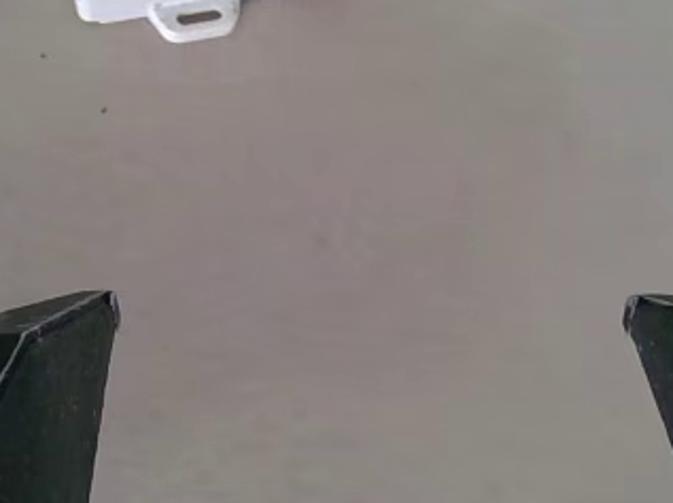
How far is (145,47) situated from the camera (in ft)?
0.680

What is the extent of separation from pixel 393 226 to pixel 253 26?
64 mm

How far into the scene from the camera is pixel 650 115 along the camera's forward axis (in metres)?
0.244

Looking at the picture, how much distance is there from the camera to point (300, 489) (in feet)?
0.608

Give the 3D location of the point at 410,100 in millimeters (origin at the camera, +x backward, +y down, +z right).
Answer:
(-223, -40, 20)

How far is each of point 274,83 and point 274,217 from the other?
3.6cm

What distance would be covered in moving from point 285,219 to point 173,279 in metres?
0.031

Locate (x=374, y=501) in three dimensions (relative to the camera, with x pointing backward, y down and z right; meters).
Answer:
(-0.188, 0.056, 0.008)

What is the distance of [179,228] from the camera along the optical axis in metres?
0.196

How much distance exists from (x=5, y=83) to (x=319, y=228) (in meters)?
0.082

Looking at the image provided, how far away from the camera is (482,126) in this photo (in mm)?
227

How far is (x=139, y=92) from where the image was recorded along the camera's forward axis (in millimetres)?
204

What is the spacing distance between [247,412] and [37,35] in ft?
0.342

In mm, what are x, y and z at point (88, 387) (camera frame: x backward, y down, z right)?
(-94, 15, -28)

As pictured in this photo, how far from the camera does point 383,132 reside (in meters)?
0.218

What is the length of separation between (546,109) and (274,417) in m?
0.115

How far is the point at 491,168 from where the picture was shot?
22.3 centimetres

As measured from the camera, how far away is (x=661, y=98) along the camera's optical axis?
0.248m
